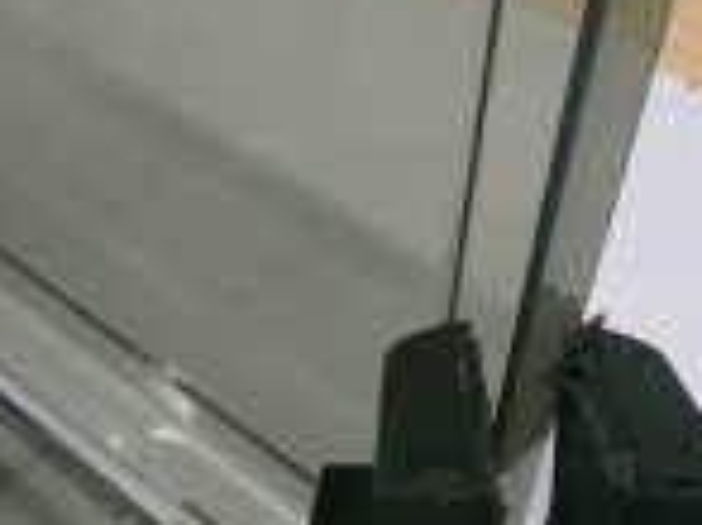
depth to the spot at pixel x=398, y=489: 7.3 cm
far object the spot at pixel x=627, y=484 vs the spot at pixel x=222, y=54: the spot at pixel x=222, y=54
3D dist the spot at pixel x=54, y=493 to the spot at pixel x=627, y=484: 13.2 cm
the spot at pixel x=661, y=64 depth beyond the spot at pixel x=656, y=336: 10.8 cm
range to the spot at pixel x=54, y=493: 18.2 cm
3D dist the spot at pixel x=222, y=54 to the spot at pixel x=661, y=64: 25.4 cm
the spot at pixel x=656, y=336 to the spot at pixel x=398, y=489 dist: 16.9 cm
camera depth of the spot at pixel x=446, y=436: 7.9 cm
